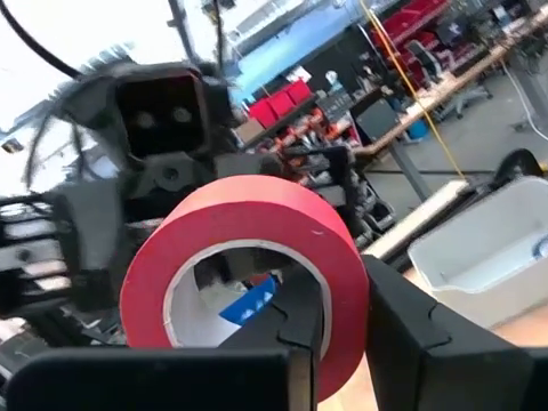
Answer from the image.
The depth of point [242, 27] is 4.09 m.
The range from the camera to point [317, 69] is 4.39 m.
From the camera's viewpoint, the farther of point [314, 243] and point [488, 265] is point [488, 265].
The vector from point [534, 131] to point [488, 40] has a length of 0.83 m.
The photo places point [488, 40] at a depth of 2.57 m.
The distance between the lens and point [534, 131] is 2.77 m.
